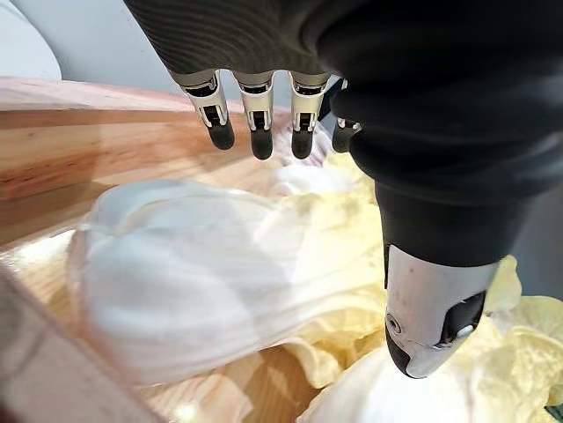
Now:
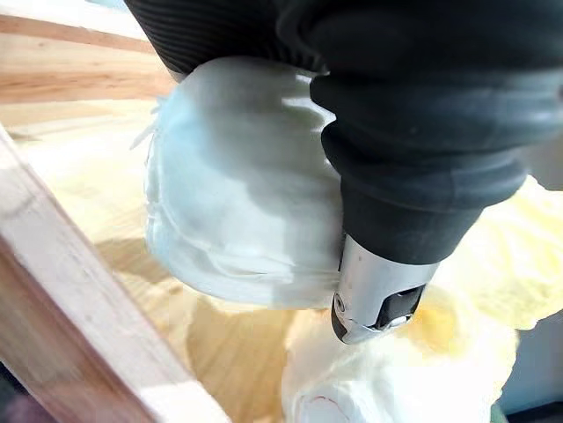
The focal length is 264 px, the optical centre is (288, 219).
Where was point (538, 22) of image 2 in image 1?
on the gripper
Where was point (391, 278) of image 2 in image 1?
moved
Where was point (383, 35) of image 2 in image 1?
on the gripper
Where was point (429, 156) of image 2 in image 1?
on the gripper
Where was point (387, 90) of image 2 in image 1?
on the gripper
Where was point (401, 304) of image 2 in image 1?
on the gripper
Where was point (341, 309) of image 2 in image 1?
on the gripper
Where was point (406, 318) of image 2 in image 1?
on the gripper
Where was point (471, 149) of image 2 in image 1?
on the gripper
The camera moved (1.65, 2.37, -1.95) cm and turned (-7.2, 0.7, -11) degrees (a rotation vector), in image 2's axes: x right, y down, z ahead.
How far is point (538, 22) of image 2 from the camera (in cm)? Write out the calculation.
Match in image 1: it moves with the camera, so can't triangulate
Estimated depth ≈ 3.5 cm
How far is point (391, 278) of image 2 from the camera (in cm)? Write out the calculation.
Match in image 1: it moved, so can't triangulate
Estimated depth ≈ 7.3 cm
